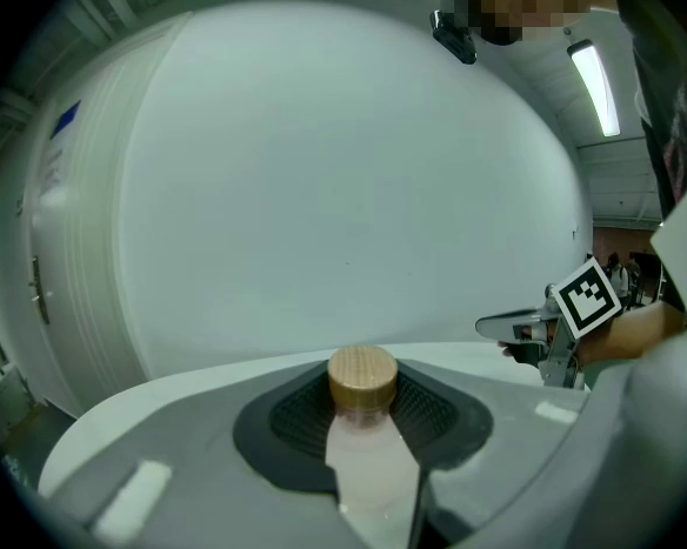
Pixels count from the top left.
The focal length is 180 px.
Determine whether the spot seen at <364, 379> or the point at <288, 296> is closer to the camera. Format: JSON
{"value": "spot seen at <364, 379>"}
Which one is deeper in the image, the point at <444, 309> or the point at <371, 400>? Format: JSON
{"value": "point at <444, 309>"}
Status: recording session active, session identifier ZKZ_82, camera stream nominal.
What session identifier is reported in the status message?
ZKZ_82
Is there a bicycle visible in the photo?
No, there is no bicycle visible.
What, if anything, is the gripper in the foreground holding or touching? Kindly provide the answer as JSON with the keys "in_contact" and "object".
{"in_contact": true, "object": "container with a round wooden-looking top and a pale, translucent body"}
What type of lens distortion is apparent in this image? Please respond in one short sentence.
The image shows strong fisheye distortion, with straight edges appearing curved.
